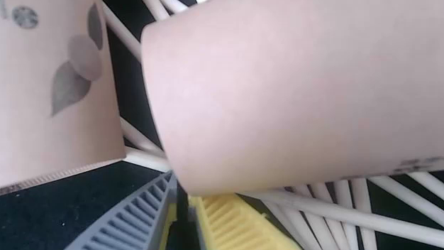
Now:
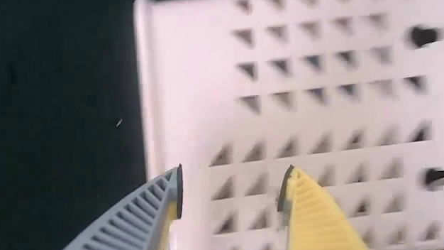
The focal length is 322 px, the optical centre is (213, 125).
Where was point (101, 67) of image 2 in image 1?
out of view
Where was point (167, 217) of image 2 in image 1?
on the gripper
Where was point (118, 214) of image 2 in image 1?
on the gripper
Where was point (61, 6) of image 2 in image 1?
out of view
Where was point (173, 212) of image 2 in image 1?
on the gripper
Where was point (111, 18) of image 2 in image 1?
out of view
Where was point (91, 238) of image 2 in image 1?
on the gripper
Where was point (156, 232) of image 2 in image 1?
on the gripper
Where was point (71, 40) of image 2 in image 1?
out of view
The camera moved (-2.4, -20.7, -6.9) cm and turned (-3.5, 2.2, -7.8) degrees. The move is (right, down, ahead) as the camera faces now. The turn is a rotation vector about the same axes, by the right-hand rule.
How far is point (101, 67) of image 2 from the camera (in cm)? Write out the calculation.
Match in image 1: out of view, so can't triangulate
Depth ≈ 21.6 cm
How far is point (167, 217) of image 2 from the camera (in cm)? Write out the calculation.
Match in image 1: it moves with the camera, so can't triangulate
Depth ≈ 10.9 cm
